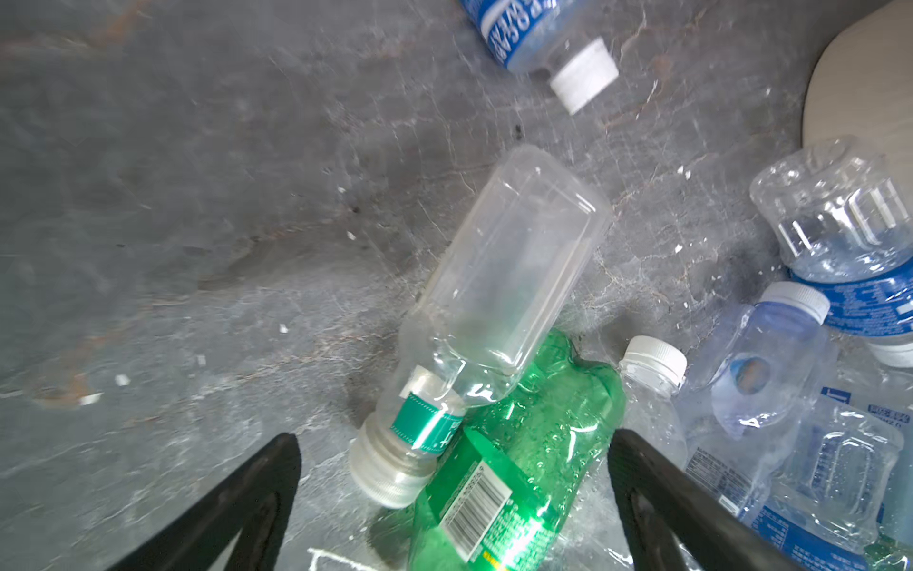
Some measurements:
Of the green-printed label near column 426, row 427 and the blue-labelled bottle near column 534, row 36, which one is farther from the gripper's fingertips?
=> blue-labelled bottle
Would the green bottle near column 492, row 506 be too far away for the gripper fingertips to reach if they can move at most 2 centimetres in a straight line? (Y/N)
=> Y
